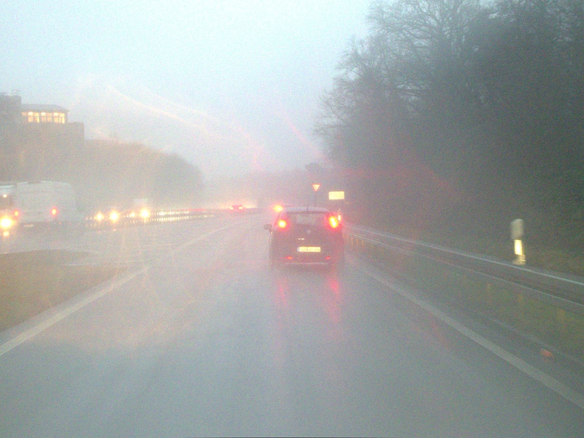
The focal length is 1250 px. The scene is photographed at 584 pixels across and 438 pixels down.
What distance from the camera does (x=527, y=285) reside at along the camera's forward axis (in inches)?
588

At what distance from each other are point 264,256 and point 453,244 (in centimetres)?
1219

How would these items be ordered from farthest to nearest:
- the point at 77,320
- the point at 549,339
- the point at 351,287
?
the point at 351,287, the point at 77,320, the point at 549,339

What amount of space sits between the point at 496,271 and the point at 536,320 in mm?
749

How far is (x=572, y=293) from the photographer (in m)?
14.9

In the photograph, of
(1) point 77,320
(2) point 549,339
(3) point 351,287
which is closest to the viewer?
(2) point 549,339

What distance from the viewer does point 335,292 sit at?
88.5 feet

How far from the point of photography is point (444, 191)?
15.1 meters

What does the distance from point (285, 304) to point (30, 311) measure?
10.3 metres

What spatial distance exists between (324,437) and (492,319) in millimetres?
7204

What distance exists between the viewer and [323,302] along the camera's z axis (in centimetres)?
2692

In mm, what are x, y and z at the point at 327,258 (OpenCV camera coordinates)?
(769, 852, 27028)

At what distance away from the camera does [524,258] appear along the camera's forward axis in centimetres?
1496

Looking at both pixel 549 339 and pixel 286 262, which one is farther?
pixel 286 262

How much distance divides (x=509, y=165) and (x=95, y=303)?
716 cm

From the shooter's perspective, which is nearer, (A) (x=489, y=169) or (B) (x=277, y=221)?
(A) (x=489, y=169)

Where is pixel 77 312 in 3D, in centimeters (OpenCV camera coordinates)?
(-296, 128, 1721)

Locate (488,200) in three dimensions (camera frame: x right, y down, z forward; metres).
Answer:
(2.37, -0.22, 15.10)

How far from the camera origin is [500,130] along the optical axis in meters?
15.0

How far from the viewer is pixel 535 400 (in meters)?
15.1

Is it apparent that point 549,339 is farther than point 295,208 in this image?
No

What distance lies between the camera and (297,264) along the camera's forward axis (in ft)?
88.7

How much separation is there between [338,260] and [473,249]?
1203cm
